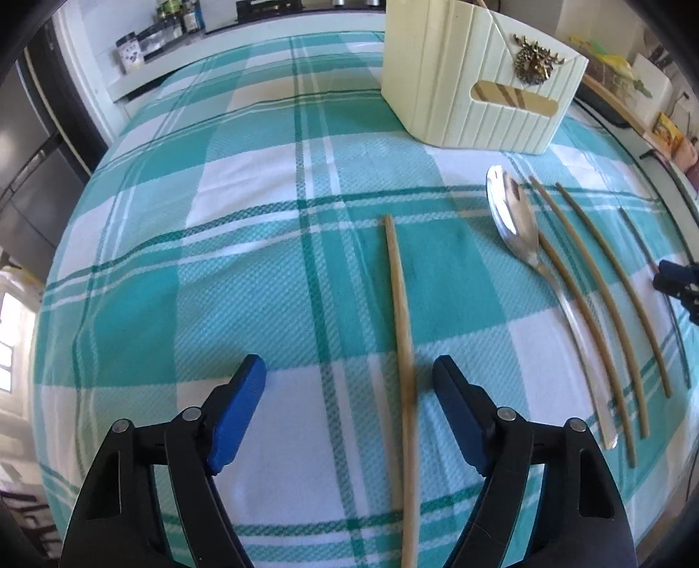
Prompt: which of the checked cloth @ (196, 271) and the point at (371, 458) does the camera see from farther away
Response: The checked cloth @ (196, 271) is deeper.

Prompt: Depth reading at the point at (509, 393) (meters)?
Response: Maybe 0.110 metres.

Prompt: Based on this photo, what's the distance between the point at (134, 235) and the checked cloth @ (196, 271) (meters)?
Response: Somewhere around 0.080 metres.

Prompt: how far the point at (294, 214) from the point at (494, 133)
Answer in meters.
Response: They're about 0.176 metres apart.

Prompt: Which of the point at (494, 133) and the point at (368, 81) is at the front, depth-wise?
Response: That's the point at (494, 133).

